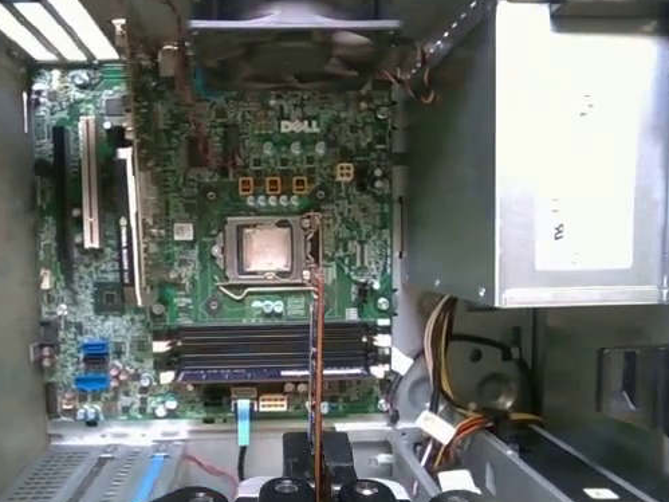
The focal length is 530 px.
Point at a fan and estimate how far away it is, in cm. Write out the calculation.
Position in the image: (305, 28)
Opposite edges: (191, 25), (398, 28)
Span in pixels = sqrt((398 - 191)^2 + (28 - 25)^2) = 207 px
True span: about 8.7 cm
Distance from the camera = focal length * true span / span in pixels = 530 * 8.7 / 207 = 22.3 cm
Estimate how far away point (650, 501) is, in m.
0.242
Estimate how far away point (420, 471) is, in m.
0.310
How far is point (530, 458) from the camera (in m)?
0.296
